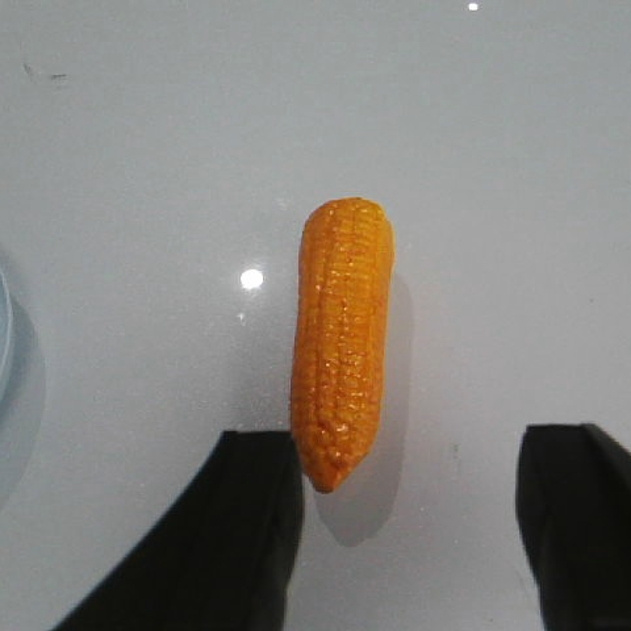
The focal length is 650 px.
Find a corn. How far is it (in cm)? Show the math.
Position in the image: (347, 255)
Opposite edges: (330, 491), (350, 199)
Size in the image = sqrt((350 - 330)**2 + (491 - 199)**2) = 293 px
True size ~ 13.2 cm
Distance = focal length * true size / size in the image = 650 * 13.2 / 293 = 29.3 cm
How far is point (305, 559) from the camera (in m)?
0.269
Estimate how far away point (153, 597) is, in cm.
7.3
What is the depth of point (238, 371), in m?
0.309
